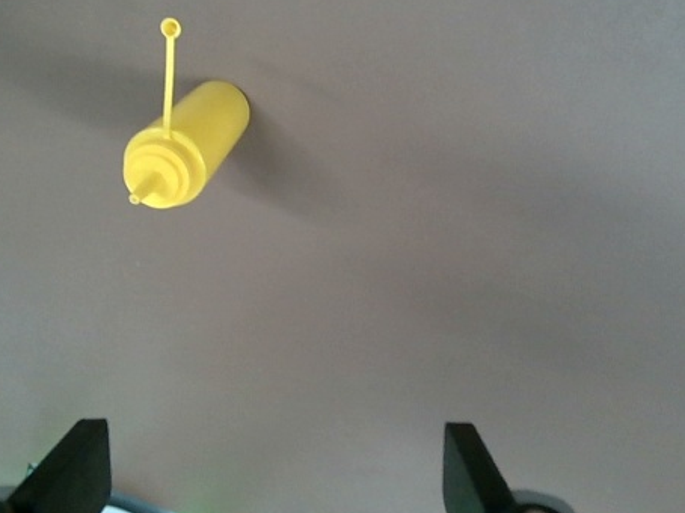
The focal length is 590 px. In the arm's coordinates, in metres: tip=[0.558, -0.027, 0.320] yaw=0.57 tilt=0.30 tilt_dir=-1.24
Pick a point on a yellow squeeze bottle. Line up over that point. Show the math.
Yellow squeeze bottle: pixel (171, 160)
Where the gripper would land: (331, 140)
Error right in the picture ≈ -0.079 m
Error up in the picture ≈ 0.028 m (measured in the arm's xy plane; from this camera angle, the point appears below the landing spot)
Picture right, in the arm's axes = (cos(yaw), sin(yaw)) = (cos(0.57), sin(0.57)) = (0.842, 0.540)
Picture up, in the arm's axes = (-sin(yaw), cos(yaw)) = (-0.540, 0.842)
Move = error right × picture right + error up × picture up = -0.079 × (0.842, 0.540) + 0.028 × (-0.540, 0.842) = (-0.082, -0.019) m
Goal = tip + move = (0.558, -0.027) + (-0.082, -0.019) = (0.476, -0.046) m
Length of the move = √((-0.082)² + (-0.019)²) = 0.084 m
Lined up before moving (within 0.02 m)? 0.084 ≥ 0.02, so no
